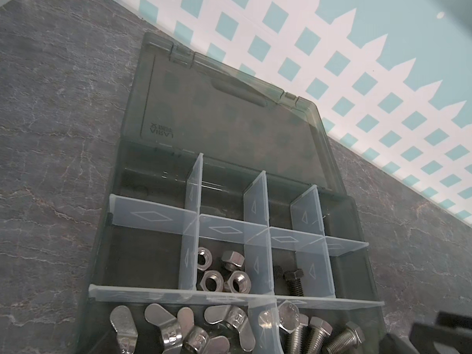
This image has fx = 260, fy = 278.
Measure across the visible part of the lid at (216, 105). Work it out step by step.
Real size ≈ 30.5 cm
Edge pixels: (132, 84), (325, 132)
Size in the image = √((325 - 132)² + (132 - 84)²) = 199 px
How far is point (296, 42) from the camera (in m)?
0.415
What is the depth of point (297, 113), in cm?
46.4
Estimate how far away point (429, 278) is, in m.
0.445
